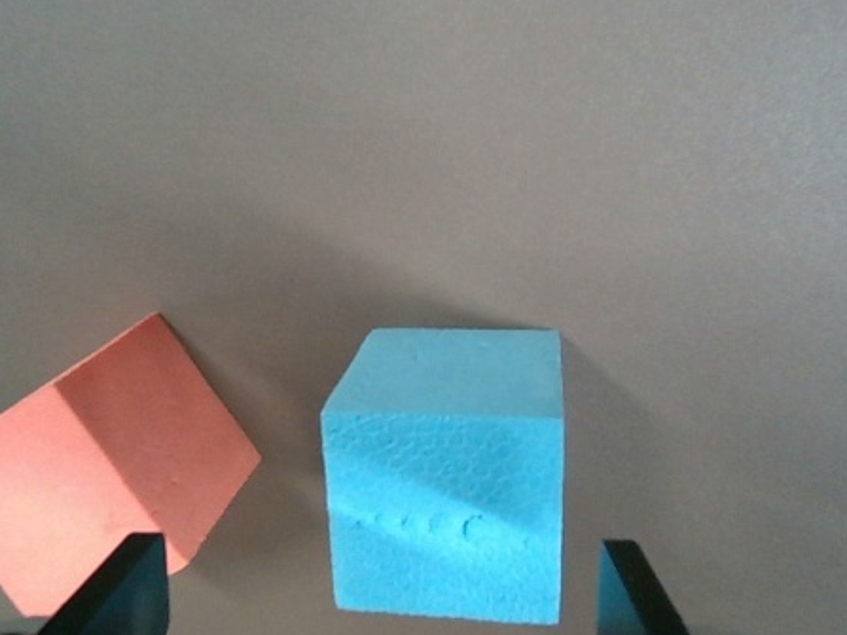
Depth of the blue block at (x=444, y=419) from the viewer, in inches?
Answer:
Approximately 6.9 in.
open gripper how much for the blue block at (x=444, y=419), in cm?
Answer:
Something like 5.8 cm.
